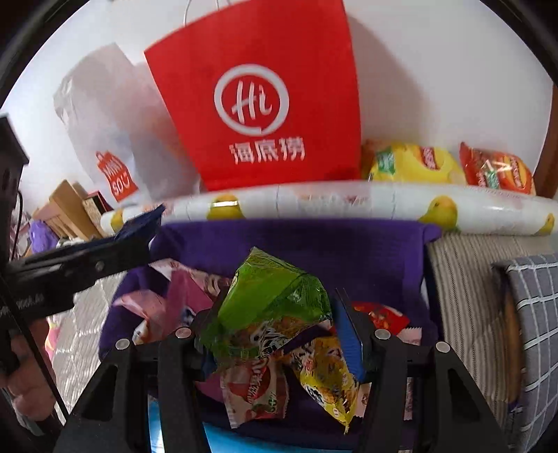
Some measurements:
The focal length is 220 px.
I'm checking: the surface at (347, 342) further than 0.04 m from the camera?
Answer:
yes
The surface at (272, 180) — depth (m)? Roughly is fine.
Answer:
Somewhere near 0.27 m.
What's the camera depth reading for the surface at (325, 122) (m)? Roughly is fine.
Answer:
Maybe 0.20 m.
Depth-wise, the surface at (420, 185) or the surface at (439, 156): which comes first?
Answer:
It's the surface at (420, 185).
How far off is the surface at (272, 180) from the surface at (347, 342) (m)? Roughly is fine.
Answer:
I get 0.23 m.
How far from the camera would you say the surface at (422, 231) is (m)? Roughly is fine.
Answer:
Roughly 0.18 m from the viewpoint.
